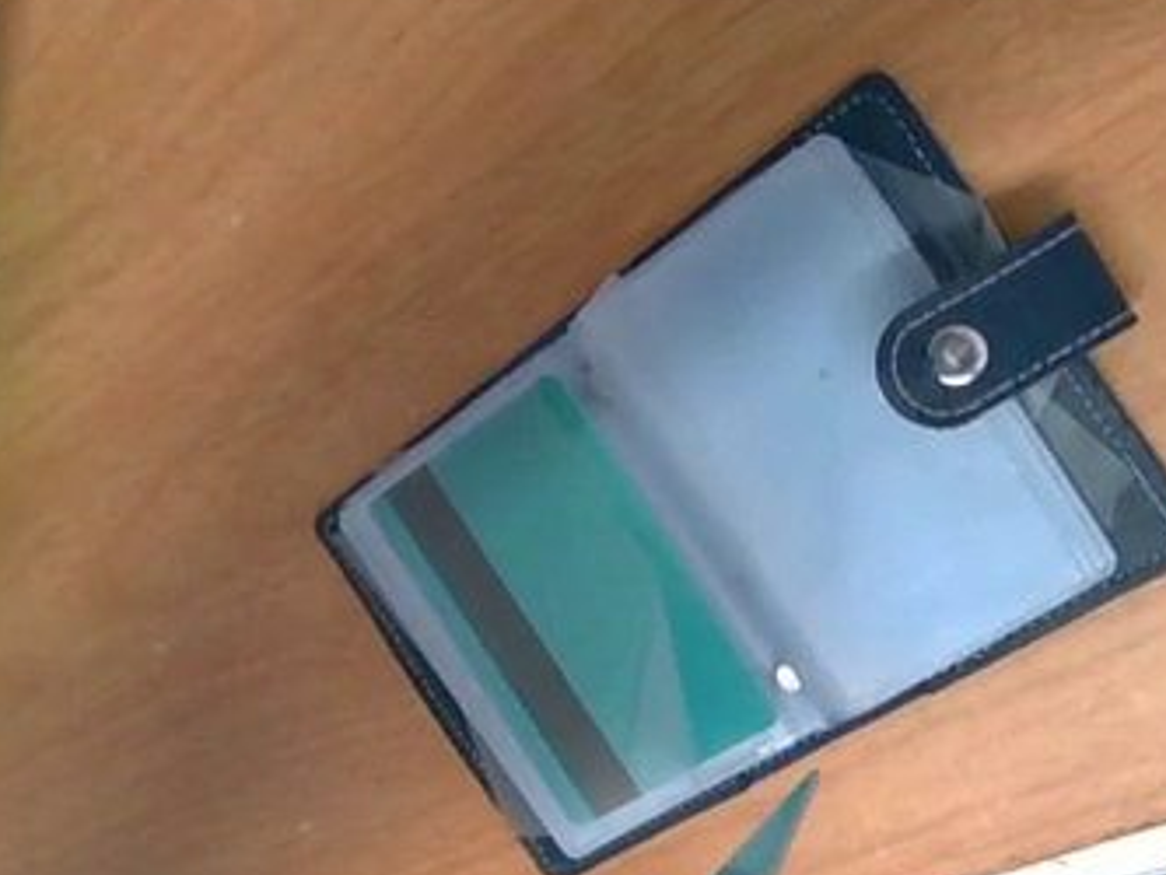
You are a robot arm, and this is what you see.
Perspective aside, which is larger in reality, the teal credit card seen at [579, 621] or the card holder seen at [821, 460]?
a: the card holder
b: the teal credit card
-> a
Should the card holder seen at [821, 460] be slid right or left to be centred horizontally, assuming the camera doesn't move?
a: left
b: right
-> a
Direction in the image for moving the card holder seen at [821, 460] to the teal credit card seen at [579, 621]? Choose up or down.
a: down
b: up
-> a
Locate the teal credit card seen at [579, 621] first; is the card holder seen at [821, 460] on its left or right side in the image?
a: right
b: left
-> a
